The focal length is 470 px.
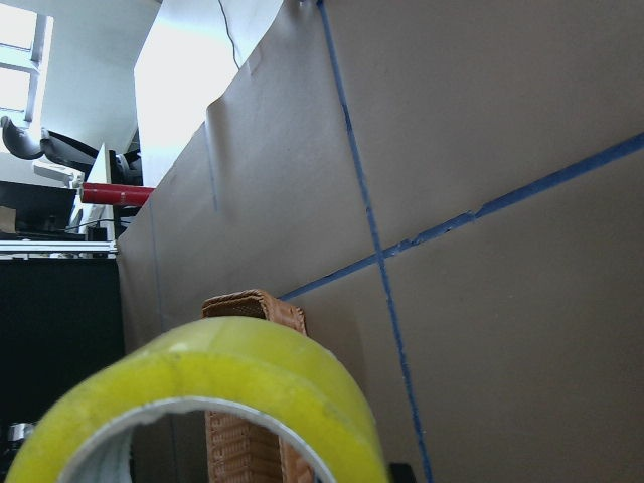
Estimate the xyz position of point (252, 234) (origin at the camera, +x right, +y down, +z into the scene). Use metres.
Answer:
(-0.116, -0.008, 0.760)

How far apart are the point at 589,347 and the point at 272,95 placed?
1.806 feet

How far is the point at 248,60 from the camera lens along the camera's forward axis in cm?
77.7

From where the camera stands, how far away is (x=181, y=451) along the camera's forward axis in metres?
1.03

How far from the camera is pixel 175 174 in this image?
1.07 m

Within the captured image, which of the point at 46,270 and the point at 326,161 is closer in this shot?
the point at 326,161

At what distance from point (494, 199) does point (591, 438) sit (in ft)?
0.63

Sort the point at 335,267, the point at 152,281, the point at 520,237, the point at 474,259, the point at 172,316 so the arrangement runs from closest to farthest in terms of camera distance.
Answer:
the point at 520,237, the point at 474,259, the point at 335,267, the point at 172,316, the point at 152,281

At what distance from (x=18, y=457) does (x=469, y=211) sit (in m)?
0.38

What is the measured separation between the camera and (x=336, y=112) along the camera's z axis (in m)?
0.58

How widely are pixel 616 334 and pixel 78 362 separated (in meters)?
1.46

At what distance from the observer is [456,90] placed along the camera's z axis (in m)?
0.43

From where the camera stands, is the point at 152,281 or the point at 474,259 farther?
the point at 152,281

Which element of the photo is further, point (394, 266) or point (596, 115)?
point (394, 266)

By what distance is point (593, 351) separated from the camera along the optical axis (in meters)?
0.33

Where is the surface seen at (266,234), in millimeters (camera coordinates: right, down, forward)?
(-89, -8, 722)

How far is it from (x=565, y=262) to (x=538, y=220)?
1.49 inches

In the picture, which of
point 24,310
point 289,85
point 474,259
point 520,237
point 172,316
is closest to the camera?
point 520,237

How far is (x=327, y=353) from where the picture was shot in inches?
5.61

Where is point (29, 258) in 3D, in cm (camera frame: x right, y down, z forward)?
(-89.4, 5.5, 141.4)

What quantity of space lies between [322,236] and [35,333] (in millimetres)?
1171

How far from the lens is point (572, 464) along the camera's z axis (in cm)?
34.2

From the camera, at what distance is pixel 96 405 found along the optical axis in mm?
110
